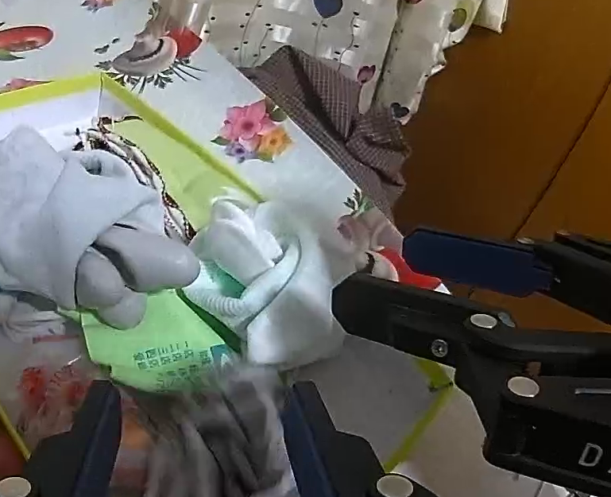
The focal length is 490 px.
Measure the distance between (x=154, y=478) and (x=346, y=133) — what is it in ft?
1.791

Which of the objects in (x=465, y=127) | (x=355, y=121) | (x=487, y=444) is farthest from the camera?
(x=465, y=127)

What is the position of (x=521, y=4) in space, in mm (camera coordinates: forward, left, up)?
(764, -423, 443)

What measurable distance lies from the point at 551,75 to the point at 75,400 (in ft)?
2.989

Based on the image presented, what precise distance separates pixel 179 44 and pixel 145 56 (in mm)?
32

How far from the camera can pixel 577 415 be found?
83mm

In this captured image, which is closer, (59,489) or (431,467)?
(59,489)

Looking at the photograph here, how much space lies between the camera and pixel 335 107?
63.7 centimetres

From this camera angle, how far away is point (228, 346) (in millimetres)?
180

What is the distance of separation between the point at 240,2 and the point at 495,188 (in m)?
0.582

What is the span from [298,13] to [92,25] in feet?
1.358

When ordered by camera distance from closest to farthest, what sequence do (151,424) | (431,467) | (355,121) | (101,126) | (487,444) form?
1. (487,444)
2. (151,424)
3. (431,467)
4. (101,126)
5. (355,121)

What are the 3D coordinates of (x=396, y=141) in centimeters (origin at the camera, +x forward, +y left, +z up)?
(61.4, -12.0, 13.6)

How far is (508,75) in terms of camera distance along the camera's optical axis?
83.0 cm

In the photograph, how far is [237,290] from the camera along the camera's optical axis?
0.183m

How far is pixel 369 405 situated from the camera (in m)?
0.198

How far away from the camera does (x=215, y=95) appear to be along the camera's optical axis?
34.7 centimetres

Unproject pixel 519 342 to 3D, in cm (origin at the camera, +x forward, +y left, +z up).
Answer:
(10.8, -5.2, -2.1)

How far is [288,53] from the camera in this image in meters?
0.662

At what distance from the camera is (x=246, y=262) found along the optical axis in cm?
18.3

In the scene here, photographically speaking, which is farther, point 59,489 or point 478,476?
point 478,476

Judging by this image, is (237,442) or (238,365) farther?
(238,365)

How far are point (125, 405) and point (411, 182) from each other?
0.953 metres
